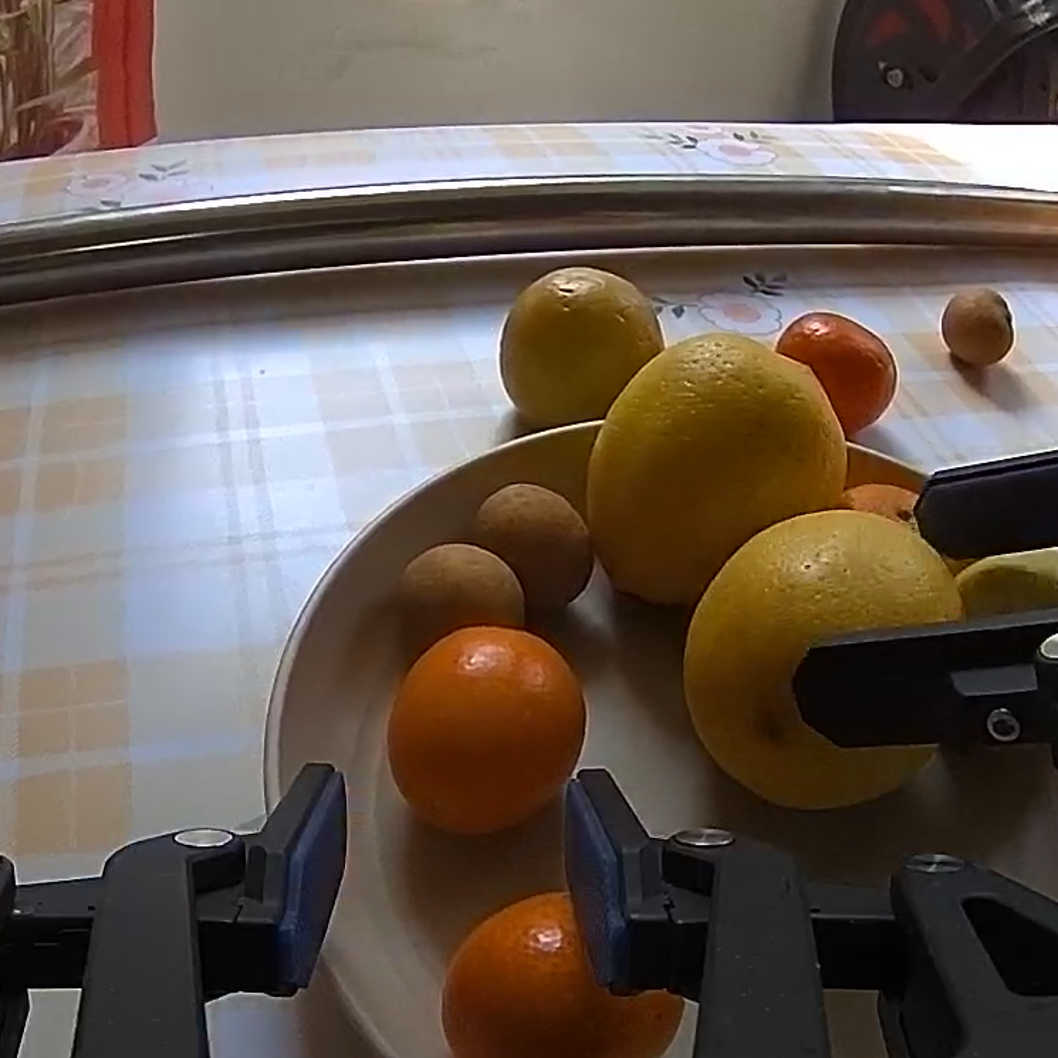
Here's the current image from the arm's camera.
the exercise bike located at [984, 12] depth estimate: 106.3 cm
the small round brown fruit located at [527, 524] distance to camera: 23.1 cm
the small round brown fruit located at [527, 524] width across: 1.9 cm
